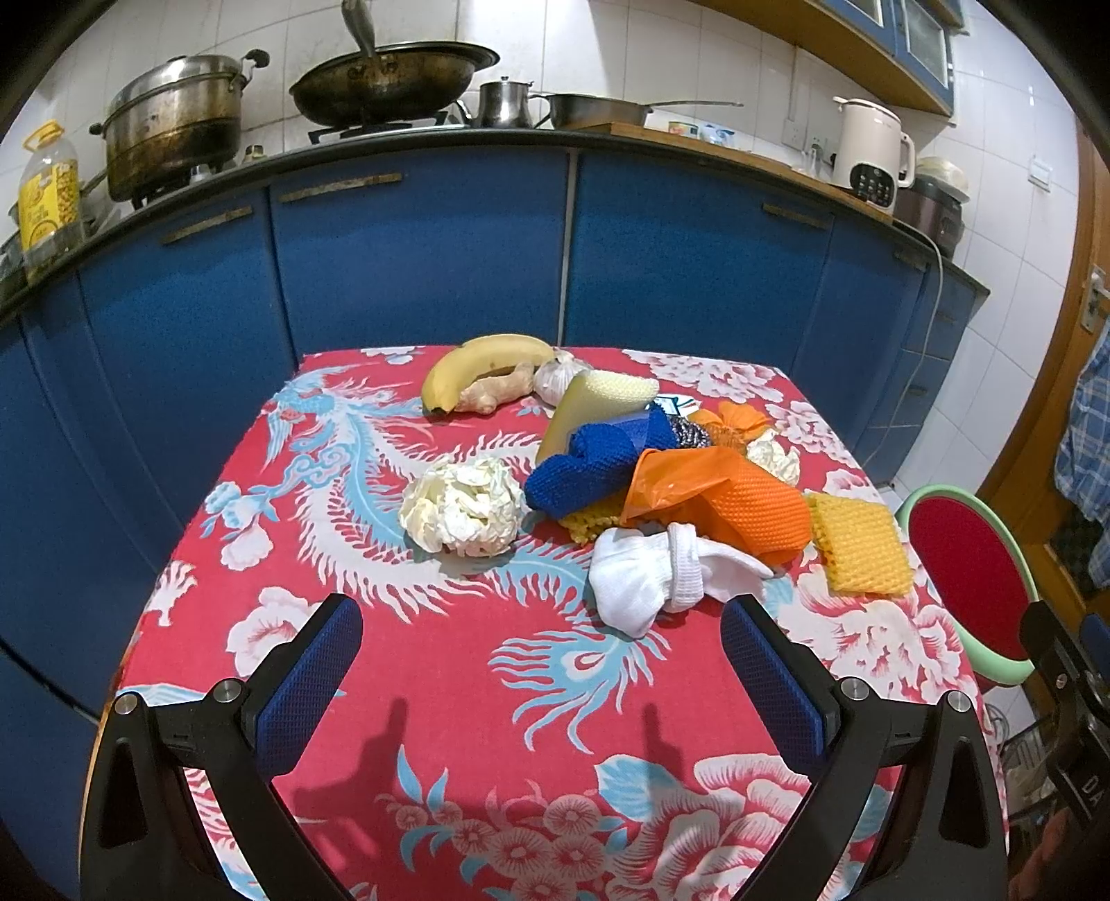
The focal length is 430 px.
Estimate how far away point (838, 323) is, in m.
0.660
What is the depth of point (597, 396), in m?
0.233
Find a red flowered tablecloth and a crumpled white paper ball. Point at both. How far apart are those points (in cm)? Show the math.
Red flowered tablecloth: pixel (486, 694), depth ≈ 17.7 cm
Crumpled white paper ball: pixel (462, 508), depth ≈ 21.5 cm
Difference across the image ≈ 8.5 cm
Depth difference = 21.5 - 17.7 = 3.8 cm
Straight-line distance = sqrt(difference across the image^2 + depth difference^2) = sqrt(8.5^2 + 3.8^2) = 9.3 cm
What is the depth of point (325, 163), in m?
0.360
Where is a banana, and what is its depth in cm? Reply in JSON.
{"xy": [479, 361], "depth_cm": 37.0}
